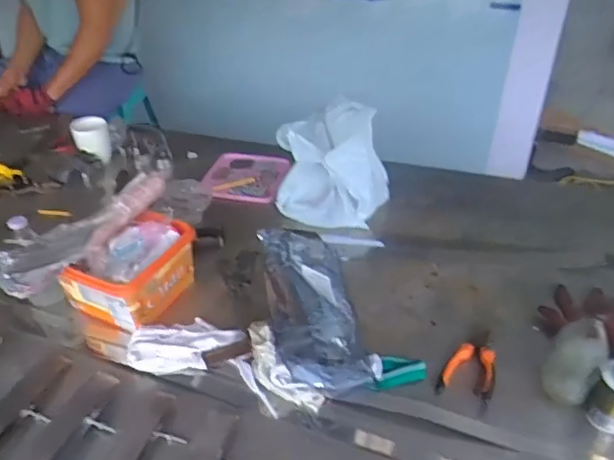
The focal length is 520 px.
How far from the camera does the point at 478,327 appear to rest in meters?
0.89

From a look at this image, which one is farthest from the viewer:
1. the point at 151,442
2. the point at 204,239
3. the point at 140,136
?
the point at 140,136

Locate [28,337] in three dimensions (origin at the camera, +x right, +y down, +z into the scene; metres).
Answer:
(-0.472, 0.183, 0.883)

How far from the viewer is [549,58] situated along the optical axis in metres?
2.08

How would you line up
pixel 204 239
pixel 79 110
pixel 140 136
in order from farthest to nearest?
1. pixel 79 110
2. pixel 140 136
3. pixel 204 239

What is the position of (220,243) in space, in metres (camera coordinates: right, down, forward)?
(-0.179, 0.029, 1.078)

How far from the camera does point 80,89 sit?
170.9 centimetres

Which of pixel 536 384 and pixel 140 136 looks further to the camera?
pixel 140 136

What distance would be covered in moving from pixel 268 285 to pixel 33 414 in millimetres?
398

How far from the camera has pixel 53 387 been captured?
31.05 inches

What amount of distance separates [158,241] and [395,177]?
0.68 meters

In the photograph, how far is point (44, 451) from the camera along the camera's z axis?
710 mm

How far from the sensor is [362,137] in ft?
3.73

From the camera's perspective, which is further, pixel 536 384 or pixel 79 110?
pixel 79 110

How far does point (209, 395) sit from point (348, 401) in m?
0.20

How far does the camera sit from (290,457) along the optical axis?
2.328 ft

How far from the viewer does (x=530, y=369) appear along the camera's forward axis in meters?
0.81

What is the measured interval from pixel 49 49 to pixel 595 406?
194.9cm

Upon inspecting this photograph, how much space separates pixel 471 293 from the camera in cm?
97.1

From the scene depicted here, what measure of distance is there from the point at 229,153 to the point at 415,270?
25.82 inches

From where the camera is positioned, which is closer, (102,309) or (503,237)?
(102,309)

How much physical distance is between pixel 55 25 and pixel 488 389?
5.994 feet

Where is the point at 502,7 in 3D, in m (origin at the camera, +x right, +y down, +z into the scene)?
(0.806, -0.919, 2.155)
